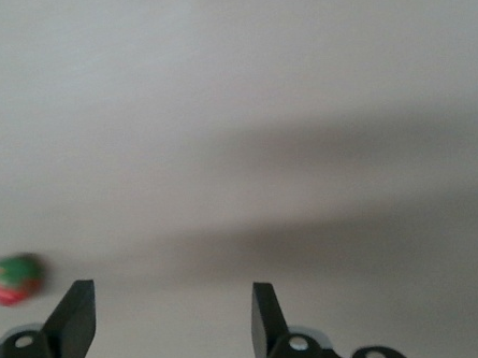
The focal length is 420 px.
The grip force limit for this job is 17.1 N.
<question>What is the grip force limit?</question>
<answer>17.1 N</answer>
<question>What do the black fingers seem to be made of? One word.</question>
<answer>Plastic</answer>
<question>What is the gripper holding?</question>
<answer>The gripper isn't holding anything.</answer>
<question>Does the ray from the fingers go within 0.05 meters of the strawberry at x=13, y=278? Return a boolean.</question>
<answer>false</answer>
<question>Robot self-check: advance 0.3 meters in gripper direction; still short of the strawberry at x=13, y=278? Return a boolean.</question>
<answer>false</answer>
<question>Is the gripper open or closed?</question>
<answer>It's open</answer>
